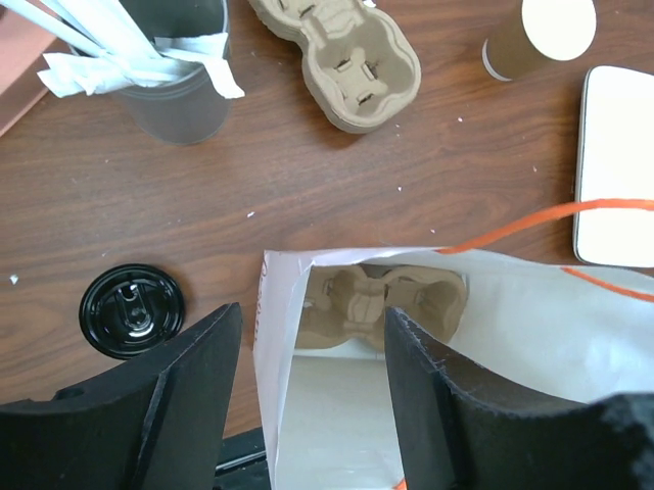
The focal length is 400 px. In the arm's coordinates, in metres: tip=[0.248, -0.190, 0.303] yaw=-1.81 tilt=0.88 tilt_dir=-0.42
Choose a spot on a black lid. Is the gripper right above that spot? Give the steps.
Black lid: pixel (133, 306)
Spot straight below the gripper: (264, 274)
Gap right in the picture ≈ -0.126 m
Gap up in the picture ≈ -0.030 m
Picture right, in the arm's axes = (cos(yaw), sin(yaw)) = (cos(-1.81), sin(-1.81)) = (-0.237, -0.972)
Picture up, in the arm's axes = (-sin(yaw), cos(yaw)) = (0.972, -0.237)
Move = gap right · picture right + gap up · picture up = -0.126 · (-0.237, -0.972) + (-0.030) · (0.972, -0.237) = (0.001, 0.130) m
Target = tip + move = (0.248, -0.190) + (0.001, 0.130) = (0.249, -0.060) m
Distance to move = √(0.001² + 0.130²) = 0.130 m
Lined up (within 0.02 m)? 0.130 ≥ 0.02, so no
